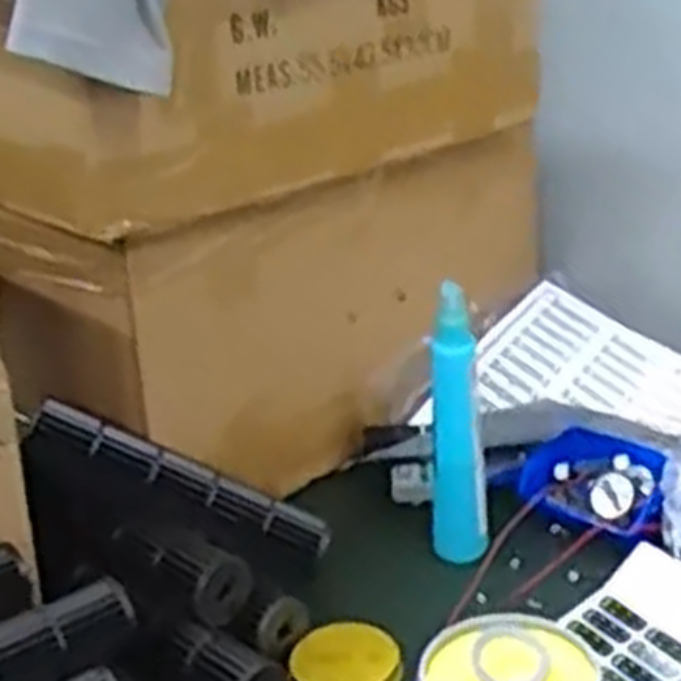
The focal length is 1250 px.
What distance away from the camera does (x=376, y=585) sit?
3.147ft

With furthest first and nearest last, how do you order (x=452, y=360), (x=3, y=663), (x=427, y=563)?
(x=427, y=563) → (x=452, y=360) → (x=3, y=663)

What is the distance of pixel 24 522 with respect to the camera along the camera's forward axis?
88.3cm

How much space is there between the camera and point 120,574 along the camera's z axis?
2.865 feet

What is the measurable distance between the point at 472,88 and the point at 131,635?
0.52m

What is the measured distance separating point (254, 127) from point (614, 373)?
16.92 inches

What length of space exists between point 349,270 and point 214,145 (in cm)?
20.4

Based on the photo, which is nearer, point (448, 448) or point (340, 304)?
point (448, 448)

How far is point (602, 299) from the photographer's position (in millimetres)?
1266

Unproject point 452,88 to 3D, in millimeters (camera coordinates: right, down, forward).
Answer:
(93, -210, 1021)

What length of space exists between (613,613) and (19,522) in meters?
0.41

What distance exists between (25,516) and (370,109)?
1.293 feet

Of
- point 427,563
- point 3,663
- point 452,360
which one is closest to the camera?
point 3,663

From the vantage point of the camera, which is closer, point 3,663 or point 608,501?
point 3,663

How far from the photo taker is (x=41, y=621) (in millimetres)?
786

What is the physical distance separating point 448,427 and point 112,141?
315mm

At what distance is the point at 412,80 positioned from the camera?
98.4 cm

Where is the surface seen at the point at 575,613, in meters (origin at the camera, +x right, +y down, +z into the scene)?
(0.162, 0.187, 0.867)

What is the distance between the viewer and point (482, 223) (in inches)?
44.58

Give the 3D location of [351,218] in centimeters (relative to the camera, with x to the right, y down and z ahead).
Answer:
(0.9, -9.9, 101.2)

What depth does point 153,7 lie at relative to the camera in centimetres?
77.1

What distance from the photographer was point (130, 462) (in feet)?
2.94

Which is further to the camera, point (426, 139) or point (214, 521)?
point (426, 139)
